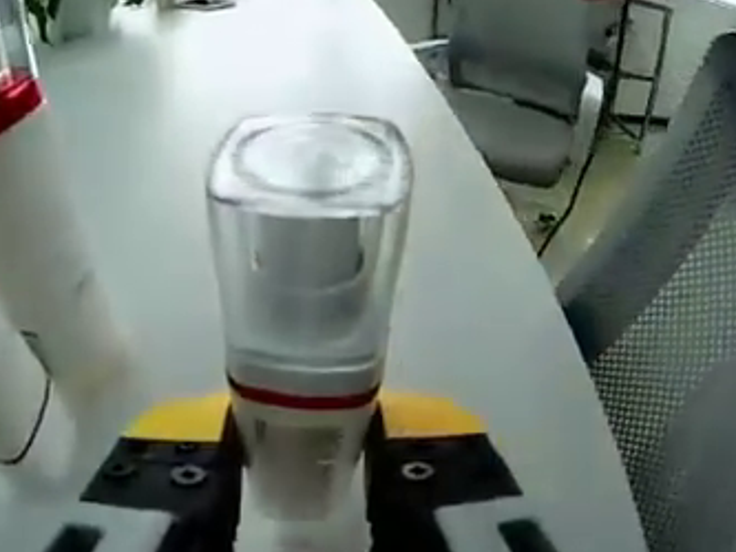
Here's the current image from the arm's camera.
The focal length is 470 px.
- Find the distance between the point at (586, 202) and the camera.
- 183.9 cm
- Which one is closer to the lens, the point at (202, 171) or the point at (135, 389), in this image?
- the point at (135, 389)
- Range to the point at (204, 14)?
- 80.7 cm
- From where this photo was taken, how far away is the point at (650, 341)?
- 21.0 cm
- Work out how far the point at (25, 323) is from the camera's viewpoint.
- 13.0 cm
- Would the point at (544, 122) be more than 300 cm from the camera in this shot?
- no
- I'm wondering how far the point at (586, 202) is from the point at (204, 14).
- 166.5 cm
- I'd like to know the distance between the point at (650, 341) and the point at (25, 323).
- 27.6 cm
